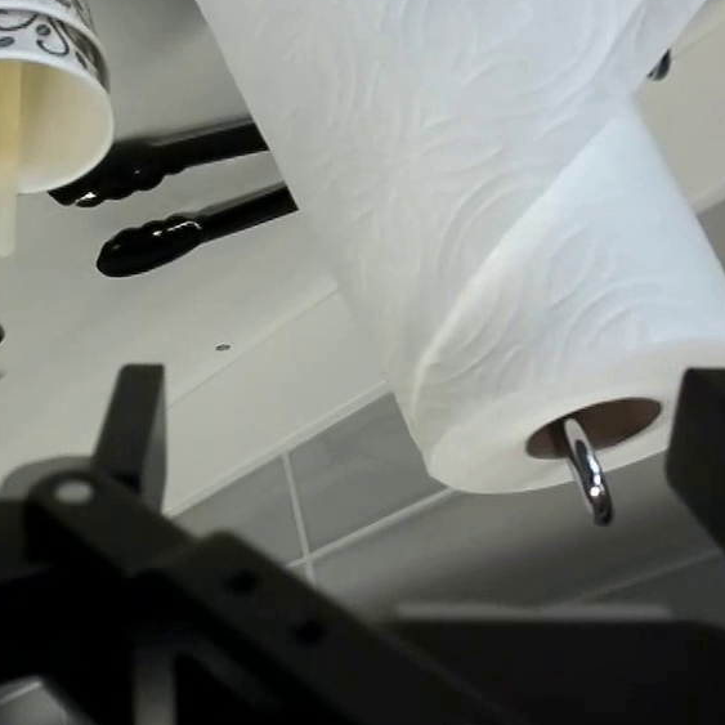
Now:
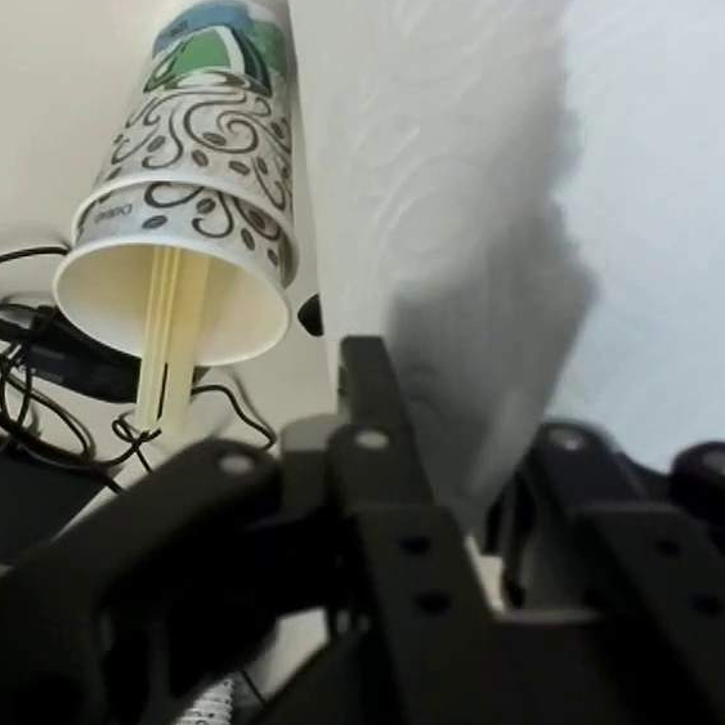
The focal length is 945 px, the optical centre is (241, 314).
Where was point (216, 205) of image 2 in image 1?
[51, 30]
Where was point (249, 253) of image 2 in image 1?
[86, 71]
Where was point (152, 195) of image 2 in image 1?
out of view
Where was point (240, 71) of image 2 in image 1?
out of view
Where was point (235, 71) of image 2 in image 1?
out of view
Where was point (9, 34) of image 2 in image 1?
out of view
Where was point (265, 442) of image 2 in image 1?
out of view
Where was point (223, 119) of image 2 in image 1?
out of view
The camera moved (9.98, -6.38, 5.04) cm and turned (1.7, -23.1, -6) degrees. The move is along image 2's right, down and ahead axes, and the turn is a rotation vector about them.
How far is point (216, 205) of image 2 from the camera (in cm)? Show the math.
In image 1: (51, 30)
Lens distortion: small
Without the rotation = (51, 30) rotated by (-1.7, 23.1, 6) degrees = (466, 61)
Disparity in x = 466 - 216 = 250 px
Pixels from centre = 466 - 241 = 225 px
Depth = (focal length · move right - pixels from centre · move ahead) / disparity = (945 · 9.98 - 225 · 5.04) / 250 = (9431.1 - 1134) / 250 = 8297.1 / 250 = 33.2 cm
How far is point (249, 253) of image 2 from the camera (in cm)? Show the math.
In image 1: (86, 71)
Lens distortion: small
Without the rotation = (86, 71) rotated by (-1.7, 23.1, 6) degrees = (498, 101)
Disparity in x = 498 - 249 = 249 px
Pixels from centre = 498 - 241 = 257 px
Depth = (focal length · move right - pixels from centre · move ahead) / disparity = (945 · 9.98 - 257 · 5.04) / 249 = (9431.1 - 1295.28) / 249 = 8135.82 / 249 = 32.7 cm
